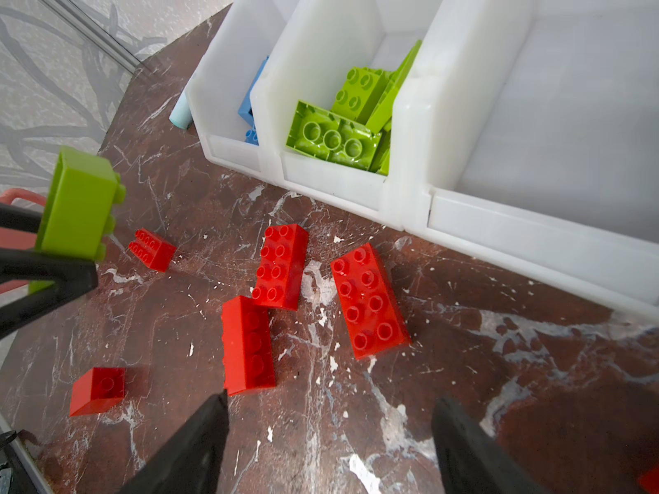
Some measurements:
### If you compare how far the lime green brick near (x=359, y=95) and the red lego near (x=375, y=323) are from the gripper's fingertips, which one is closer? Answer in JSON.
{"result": "red lego"}

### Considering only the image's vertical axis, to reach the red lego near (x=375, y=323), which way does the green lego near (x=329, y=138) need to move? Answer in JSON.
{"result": "down"}

